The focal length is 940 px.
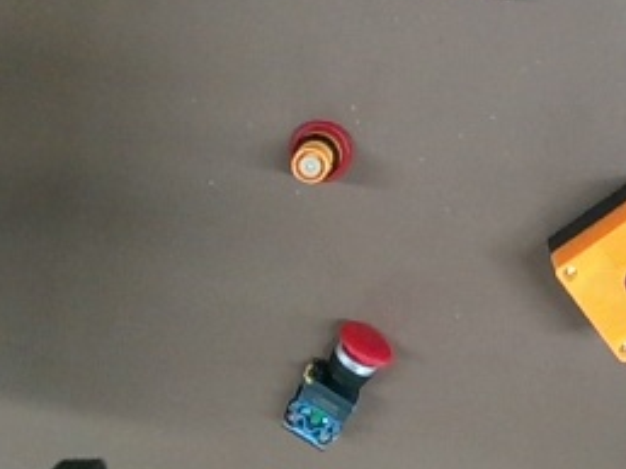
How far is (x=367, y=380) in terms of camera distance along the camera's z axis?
24.89 inches

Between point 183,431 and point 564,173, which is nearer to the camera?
point 564,173

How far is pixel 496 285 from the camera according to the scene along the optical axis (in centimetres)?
60.0

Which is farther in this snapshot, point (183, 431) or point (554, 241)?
point (183, 431)

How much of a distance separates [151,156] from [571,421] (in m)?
0.323

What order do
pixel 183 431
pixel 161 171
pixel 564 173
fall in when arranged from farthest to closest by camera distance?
pixel 183 431
pixel 161 171
pixel 564 173

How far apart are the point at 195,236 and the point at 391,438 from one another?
18.7 centimetres

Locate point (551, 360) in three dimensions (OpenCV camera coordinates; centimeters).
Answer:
(15.7, 8.3, 60.9)

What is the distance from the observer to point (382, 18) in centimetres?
56.3

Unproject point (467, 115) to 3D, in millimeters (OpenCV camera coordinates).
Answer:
(96, -74, 572)

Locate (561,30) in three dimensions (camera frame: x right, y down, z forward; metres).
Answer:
(0.150, -0.124, 0.549)

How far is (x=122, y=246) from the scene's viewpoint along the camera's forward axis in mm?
630

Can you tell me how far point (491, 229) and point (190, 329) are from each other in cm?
20.7

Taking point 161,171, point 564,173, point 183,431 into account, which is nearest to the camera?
point 564,173

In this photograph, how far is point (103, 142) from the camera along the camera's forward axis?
0.612m

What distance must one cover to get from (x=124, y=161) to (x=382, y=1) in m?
0.191

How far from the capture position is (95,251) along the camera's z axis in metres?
0.633

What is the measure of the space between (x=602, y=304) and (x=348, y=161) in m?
0.178

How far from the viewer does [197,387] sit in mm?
650

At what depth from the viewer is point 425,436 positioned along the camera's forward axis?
25.07 inches

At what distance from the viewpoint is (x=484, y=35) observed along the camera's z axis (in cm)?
55.7

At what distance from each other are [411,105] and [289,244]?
11.9cm
